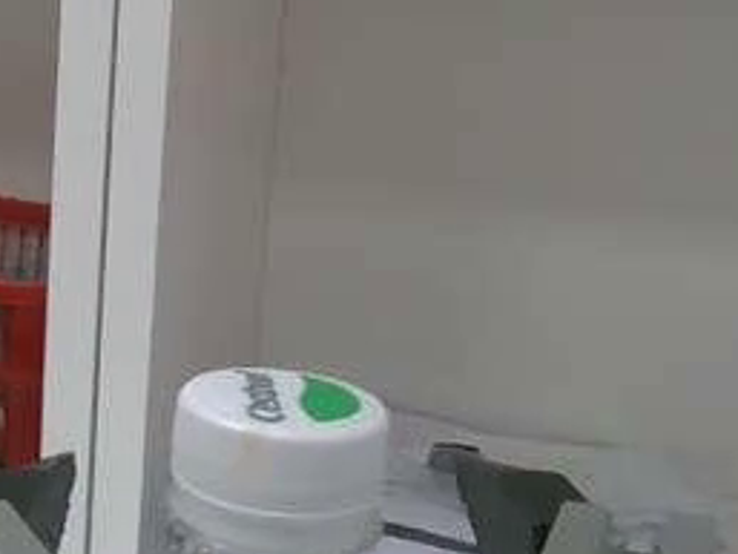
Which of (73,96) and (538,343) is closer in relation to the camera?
(73,96)

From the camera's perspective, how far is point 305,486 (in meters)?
0.158

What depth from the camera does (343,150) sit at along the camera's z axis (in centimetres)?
60.2

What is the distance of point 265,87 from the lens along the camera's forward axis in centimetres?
55.0

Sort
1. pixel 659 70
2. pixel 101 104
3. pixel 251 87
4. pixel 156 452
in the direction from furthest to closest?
pixel 659 70
pixel 251 87
pixel 156 452
pixel 101 104

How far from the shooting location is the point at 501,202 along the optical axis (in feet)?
1.975

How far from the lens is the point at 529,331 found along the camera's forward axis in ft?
2.023

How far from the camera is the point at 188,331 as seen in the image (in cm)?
43.5

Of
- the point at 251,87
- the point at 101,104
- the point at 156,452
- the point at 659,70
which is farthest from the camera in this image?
the point at 659,70

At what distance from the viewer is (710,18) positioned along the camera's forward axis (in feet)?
1.877

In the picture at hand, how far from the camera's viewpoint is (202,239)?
1.446 feet

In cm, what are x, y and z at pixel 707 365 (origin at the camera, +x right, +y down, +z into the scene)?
(17.3, 4.5, 61.2)

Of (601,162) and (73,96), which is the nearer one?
(73,96)

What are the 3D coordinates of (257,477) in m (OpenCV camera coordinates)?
(-0.016, 0.028, 0.157)

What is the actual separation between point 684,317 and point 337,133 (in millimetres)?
203

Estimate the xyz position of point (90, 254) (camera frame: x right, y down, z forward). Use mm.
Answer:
(-95, -8, 374)

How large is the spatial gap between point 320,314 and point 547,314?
0.395 feet

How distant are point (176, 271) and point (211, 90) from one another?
7.3 centimetres

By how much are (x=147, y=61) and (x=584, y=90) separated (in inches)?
11.44

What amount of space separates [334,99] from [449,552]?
0.865 feet

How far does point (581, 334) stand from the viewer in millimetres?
615

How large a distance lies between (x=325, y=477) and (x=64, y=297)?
240 millimetres
